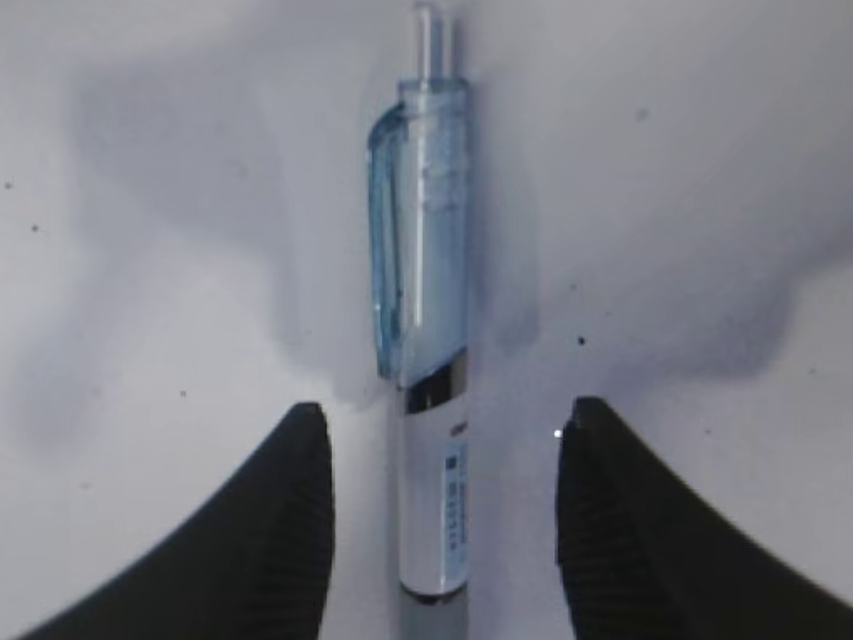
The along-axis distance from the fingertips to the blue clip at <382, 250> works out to 1.8 centimetres.
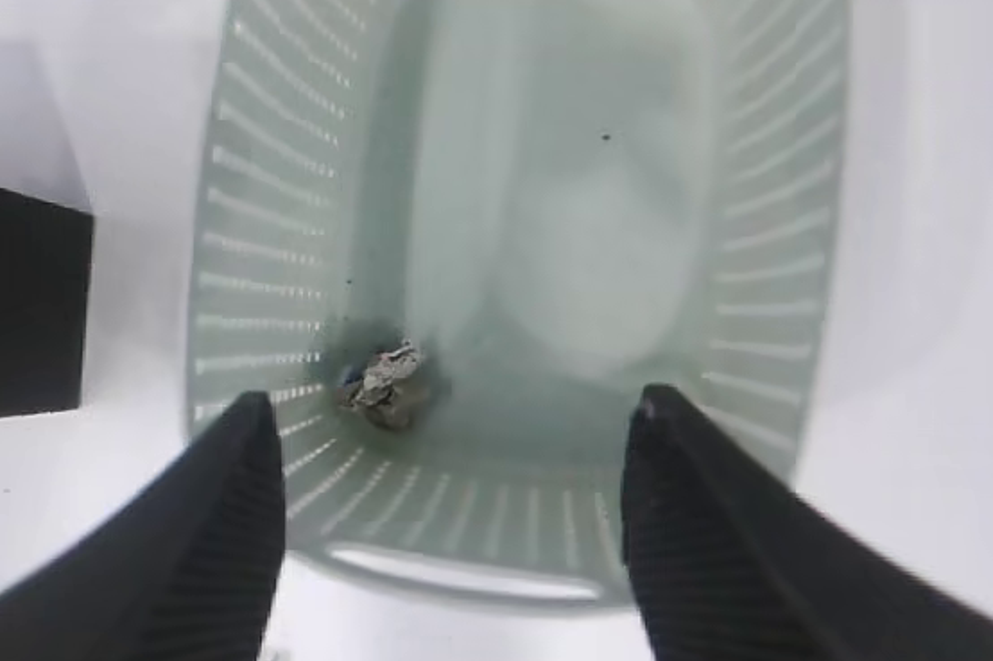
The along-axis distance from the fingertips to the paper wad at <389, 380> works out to 14.8 centimetres.
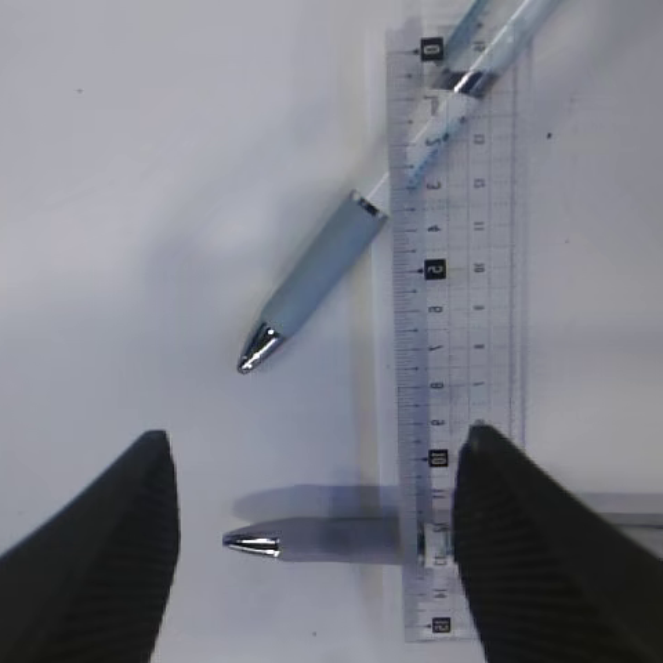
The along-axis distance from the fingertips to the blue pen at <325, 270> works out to 5.8 centimetres.
